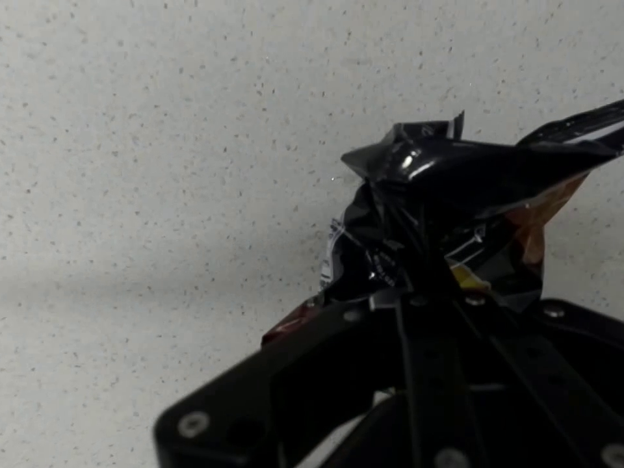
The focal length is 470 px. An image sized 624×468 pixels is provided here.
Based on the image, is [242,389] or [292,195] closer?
[242,389]

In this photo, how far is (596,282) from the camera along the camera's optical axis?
0.347 metres

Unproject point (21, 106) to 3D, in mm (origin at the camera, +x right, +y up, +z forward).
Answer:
(-166, 73, 279)

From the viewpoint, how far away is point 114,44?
10.72 inches

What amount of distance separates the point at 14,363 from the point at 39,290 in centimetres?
5.8

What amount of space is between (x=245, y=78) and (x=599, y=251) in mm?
278

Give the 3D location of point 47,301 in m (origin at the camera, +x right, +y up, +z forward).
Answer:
(-0.172, -0.044, 0.317)

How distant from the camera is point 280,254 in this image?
1.051 feet

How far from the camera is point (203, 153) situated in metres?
0.295

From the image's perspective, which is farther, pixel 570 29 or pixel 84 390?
pixel 84 390

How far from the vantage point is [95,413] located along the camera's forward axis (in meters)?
0.347

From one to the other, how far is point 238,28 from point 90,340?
0.225 metres

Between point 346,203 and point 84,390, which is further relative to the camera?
point 84,390

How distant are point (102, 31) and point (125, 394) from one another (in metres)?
0.239

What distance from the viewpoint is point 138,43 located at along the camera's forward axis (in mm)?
273

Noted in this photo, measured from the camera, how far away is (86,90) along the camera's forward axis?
0.915 ft

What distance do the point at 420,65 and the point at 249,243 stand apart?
0.513ft

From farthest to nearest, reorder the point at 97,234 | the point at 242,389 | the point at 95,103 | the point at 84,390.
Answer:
the point at 84,390 > the point at 97,234 > the point at 95,103 > the point at 242,389

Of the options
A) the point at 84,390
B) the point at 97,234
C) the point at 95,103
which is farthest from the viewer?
the point at 84,390

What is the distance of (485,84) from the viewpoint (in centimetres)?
29.5

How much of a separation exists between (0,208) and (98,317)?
0.292 ft

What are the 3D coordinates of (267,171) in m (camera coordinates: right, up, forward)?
(-0.028, 0.039, 0.302)

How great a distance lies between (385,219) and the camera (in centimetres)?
16.3
